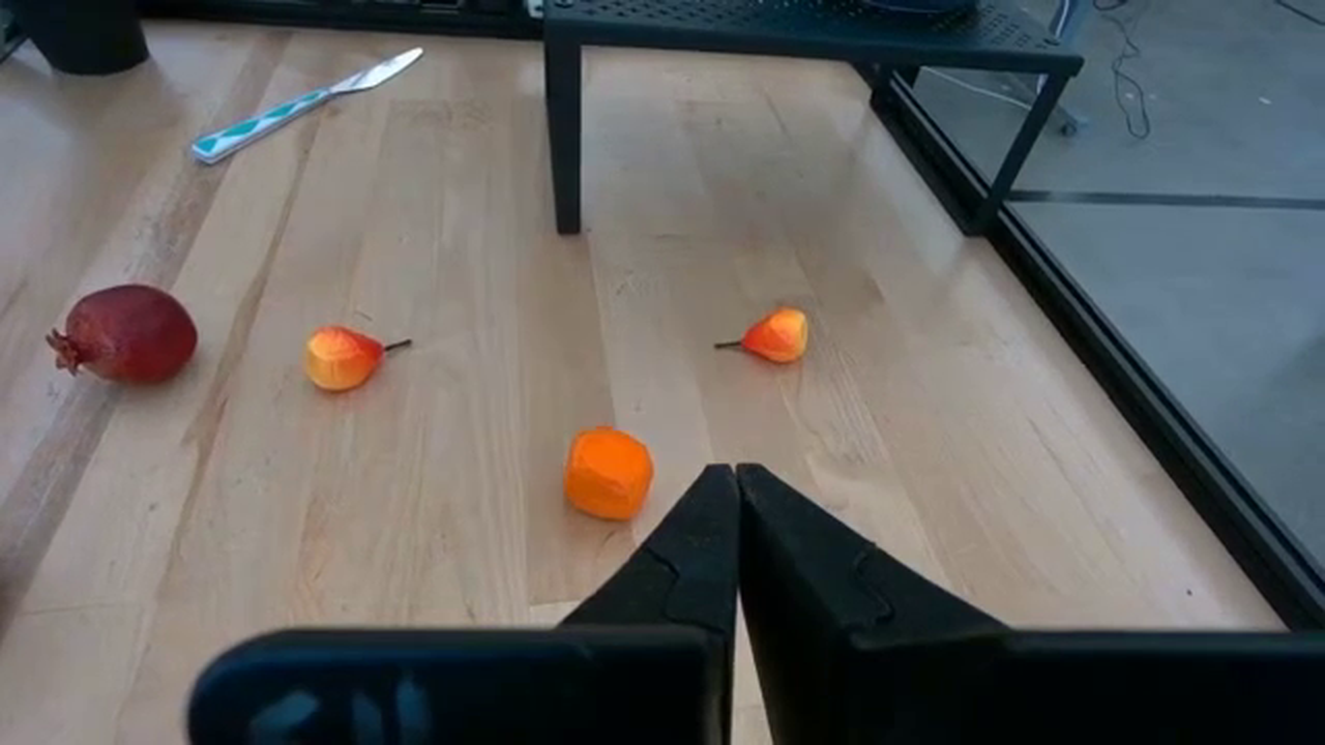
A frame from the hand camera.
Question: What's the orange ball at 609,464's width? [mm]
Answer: 37 mm

